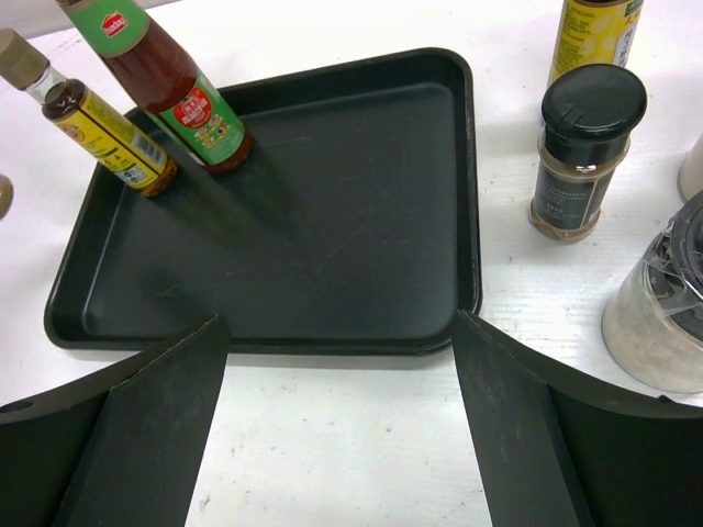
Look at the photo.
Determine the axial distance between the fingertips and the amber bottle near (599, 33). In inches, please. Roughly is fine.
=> 6in
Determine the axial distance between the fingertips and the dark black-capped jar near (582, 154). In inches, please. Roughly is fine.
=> 3in
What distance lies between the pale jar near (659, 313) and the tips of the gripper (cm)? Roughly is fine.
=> 12cm
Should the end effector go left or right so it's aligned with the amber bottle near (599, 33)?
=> Right
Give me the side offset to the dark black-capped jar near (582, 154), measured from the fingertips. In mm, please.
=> 110mm right
